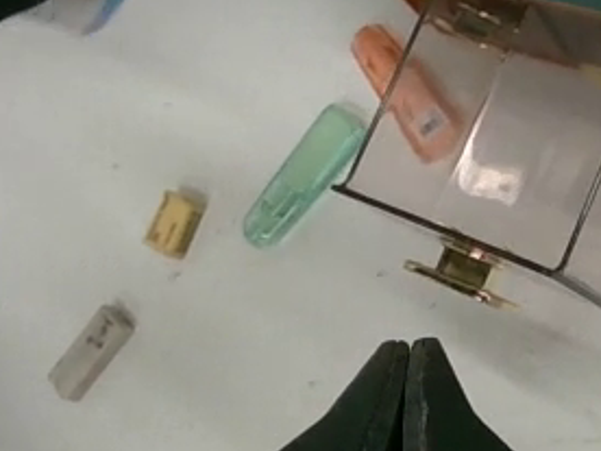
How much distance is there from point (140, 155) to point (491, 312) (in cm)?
24.2

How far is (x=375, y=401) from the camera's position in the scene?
11.1 centimetres

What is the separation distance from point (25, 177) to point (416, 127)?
0.28 metres

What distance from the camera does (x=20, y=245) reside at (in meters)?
0.56

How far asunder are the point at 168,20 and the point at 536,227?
0.904 feet

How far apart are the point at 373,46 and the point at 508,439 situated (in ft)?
0.68

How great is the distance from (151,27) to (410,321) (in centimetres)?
26.2

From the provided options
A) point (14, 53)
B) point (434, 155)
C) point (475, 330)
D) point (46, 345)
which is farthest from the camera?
point (14, 53)

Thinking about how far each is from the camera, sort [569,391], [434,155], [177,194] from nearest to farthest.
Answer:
[569,391] → [434,155] → [177,194]

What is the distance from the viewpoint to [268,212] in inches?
17.98

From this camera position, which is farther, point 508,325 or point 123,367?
point 123,367

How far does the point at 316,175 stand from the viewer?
0.44 meters

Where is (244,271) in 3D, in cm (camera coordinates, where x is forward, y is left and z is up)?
(46.6, 2.8, -2.4)

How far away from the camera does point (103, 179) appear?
540 mm

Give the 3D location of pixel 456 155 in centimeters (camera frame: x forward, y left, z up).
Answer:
(41.3, -7.6, 3.4)

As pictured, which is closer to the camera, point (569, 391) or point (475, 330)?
point (569, 391)

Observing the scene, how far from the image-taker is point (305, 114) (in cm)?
47.0

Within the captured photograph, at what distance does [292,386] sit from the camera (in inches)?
17.03

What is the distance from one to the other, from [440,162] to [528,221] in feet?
0.18

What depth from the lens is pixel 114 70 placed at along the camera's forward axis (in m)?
0.56

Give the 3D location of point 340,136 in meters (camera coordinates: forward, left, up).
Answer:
(0.440, -0.021, 0.045)

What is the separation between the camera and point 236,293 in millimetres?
466

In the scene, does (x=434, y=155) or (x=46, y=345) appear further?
(x=46, y=345)
